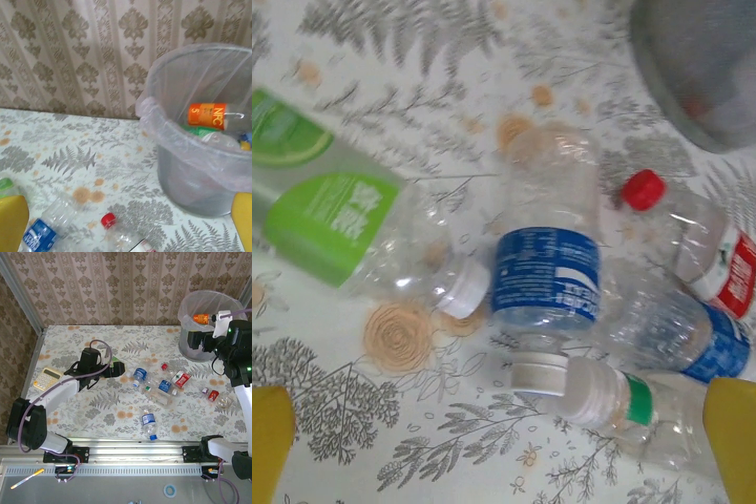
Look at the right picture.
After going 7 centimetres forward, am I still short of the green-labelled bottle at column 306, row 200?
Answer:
yep
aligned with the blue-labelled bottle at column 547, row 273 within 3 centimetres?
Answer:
nope
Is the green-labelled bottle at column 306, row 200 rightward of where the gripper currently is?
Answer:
nope
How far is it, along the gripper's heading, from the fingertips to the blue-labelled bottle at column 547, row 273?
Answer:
approx. 4.8 inches
